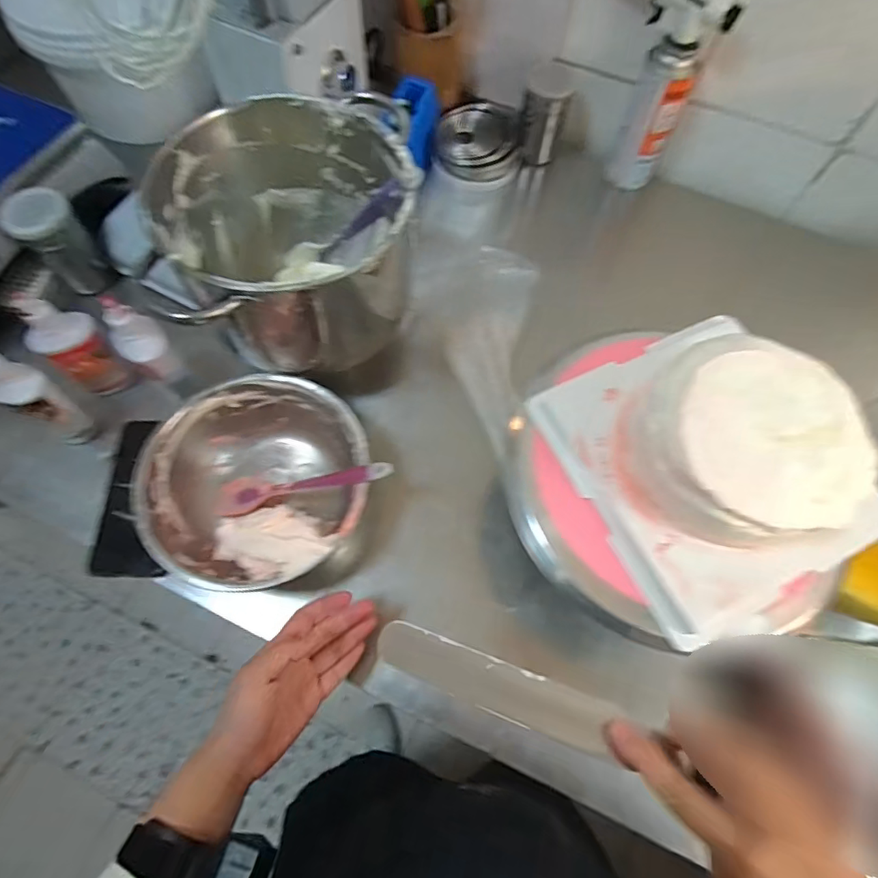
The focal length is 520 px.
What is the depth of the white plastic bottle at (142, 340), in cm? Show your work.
Edges: (101, 317), (185, 369)
Real size: about 10.1 cm
Size in the image = sqrt((185 - 101)^2 + (369 - 317)^2) = 99 px
Distance = focal length * real size / size in the image = 520 * 10.1 / 99 = 53.1 cm
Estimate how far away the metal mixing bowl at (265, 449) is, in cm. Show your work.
Edges: (129, 488), (369, 488)
Real size: about 24.5 cm
Size in the image = 369 - 129 = 240 px
Distance = focal length * real size / size in the image = 520 * 24.5 / 240 = 53.1 cm
